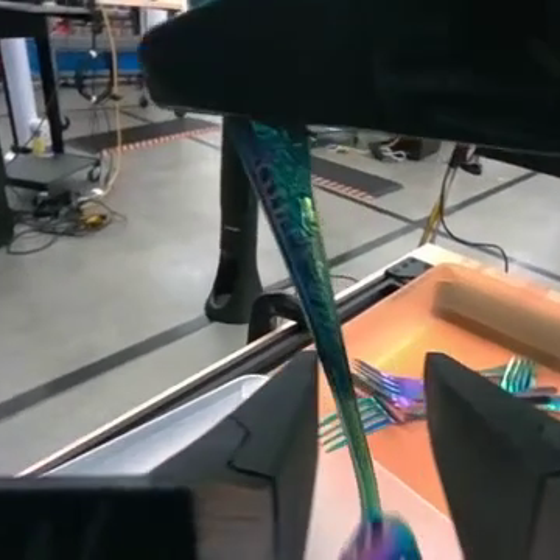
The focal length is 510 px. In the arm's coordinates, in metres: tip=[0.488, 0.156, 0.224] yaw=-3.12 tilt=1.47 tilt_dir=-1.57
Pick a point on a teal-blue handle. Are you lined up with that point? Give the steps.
Teal-blue handle: at (310, 266)
Going straight down, the gripper lands at: (374, 372)
Error right in the image ≈ -0.016 m
Error up in the image ≈ 0.001 m
Image right, in the arm's axes = (cos(yaw), sin(yaw)) = (cos(-3.12), sin(-3.12)) = (-1.000, -0.022)
Image up, in the arm's axes = (-sin(yaw), cos(yaw)) = (0.022, -1.000)
Move = error right · image right + error up · image up = -0.016 · (-1.000, -0.022) + 0.001 · (0.022, -1.000) = (0.016, -0.001) m
Goal = tip + move = (0.488, 0.156) + (0.016, -0.001) = (0.504, 0.155) m
Distance to move = √(0.016² + (-0.001)²) = 0.016 m
Lined up (within 0.02 m)? 0.016 < 0.02, so yes
